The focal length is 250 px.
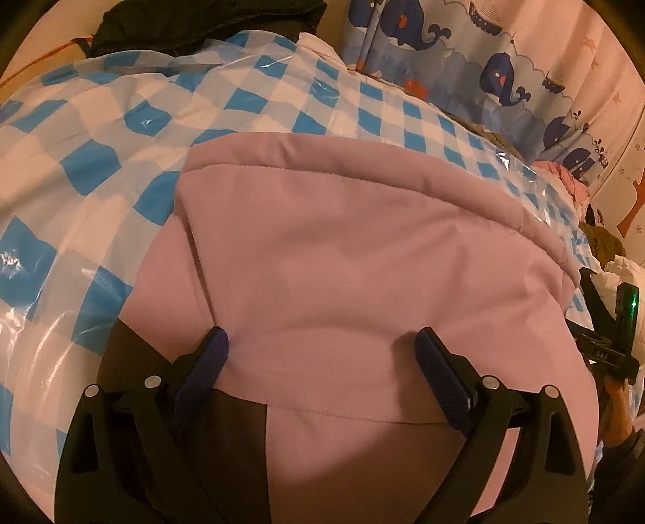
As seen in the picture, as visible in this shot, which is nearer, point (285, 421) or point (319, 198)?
point (285, 421)

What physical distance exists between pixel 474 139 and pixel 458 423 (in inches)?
28.33

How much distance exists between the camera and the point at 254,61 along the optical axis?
0.315 metres

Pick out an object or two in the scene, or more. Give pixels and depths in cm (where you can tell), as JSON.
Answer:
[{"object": "blue-and-white checked plastic tablecloth", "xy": [101, 133]}, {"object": "large pink garment", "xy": [343, 250], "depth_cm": 13.4}, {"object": "whale-print curtain", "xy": [464, 53]}]

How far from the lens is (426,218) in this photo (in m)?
0.142

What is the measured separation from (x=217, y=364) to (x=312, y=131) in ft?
1.166

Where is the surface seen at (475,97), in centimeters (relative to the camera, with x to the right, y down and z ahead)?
(55.0, -59.4, 61.7)

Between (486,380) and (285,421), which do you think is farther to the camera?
(285,421)

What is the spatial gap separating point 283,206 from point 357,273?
0.179 ft

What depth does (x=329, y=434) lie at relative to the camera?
0.320 ft

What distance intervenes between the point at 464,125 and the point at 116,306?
849mm

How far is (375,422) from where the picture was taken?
0.329 ft

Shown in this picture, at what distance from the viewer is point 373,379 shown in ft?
0.363

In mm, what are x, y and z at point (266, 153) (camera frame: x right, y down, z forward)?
(-34, -70, 145)

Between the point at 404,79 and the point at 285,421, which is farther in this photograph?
the point at 404,79

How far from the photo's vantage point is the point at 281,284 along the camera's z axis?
0.408 feet

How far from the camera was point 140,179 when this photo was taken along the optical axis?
0.166 metres

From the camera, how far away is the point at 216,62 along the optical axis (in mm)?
288
